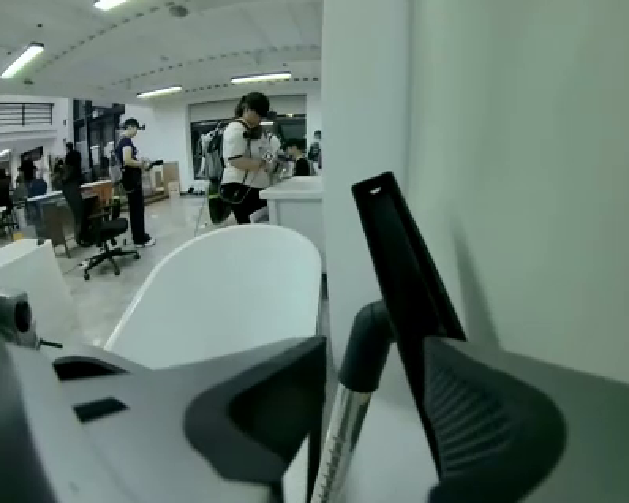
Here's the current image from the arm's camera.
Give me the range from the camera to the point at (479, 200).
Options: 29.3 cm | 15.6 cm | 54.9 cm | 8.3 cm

15.6 cm

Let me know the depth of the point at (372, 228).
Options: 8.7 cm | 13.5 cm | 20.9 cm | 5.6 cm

20.9 cm

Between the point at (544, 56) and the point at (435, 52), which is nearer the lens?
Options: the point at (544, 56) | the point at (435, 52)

the point at (544, 56)

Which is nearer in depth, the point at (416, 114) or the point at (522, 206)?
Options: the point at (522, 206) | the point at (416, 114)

the point at (522, 206)

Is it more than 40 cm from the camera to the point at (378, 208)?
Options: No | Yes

No

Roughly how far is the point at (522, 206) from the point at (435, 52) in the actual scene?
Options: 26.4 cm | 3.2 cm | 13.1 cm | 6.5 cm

26.4 cm

